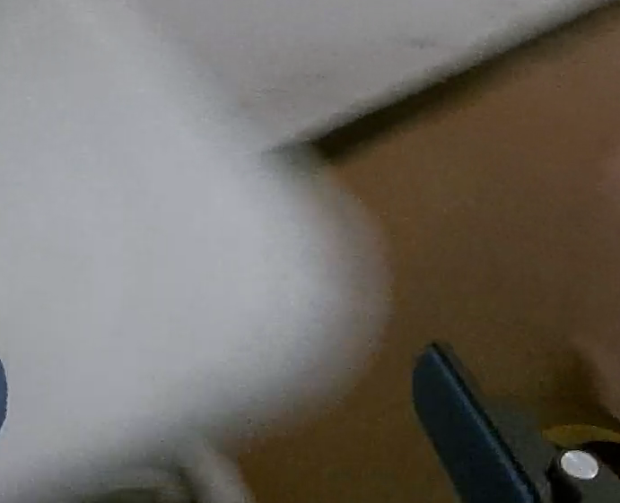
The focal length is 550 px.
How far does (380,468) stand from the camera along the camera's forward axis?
728 millimetres

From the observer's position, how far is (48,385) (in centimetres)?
14.4

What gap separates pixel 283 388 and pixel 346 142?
0.995 m

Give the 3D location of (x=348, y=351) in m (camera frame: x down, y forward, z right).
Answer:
(0.154, 0.840, 0.062)

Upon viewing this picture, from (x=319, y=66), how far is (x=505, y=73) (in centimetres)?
51.9

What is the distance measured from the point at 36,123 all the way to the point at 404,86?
95.3 cm

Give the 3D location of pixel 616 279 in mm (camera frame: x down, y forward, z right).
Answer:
(35, 531, 335)

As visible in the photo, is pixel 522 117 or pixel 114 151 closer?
pixel 114 151

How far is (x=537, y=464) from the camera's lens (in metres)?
0.079

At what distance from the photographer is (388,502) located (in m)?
0.698

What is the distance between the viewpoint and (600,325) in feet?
1.881

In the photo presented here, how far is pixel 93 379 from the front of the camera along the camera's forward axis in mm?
144

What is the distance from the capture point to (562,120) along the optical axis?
1.079 metres

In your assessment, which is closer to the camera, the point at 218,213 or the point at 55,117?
the point at 218,213

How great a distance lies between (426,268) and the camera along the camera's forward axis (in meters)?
0.911

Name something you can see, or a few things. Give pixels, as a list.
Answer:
- gold-rimmed bin (596, 442)

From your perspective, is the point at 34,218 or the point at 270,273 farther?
the point at 34,218

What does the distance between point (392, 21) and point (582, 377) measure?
0.685 meters
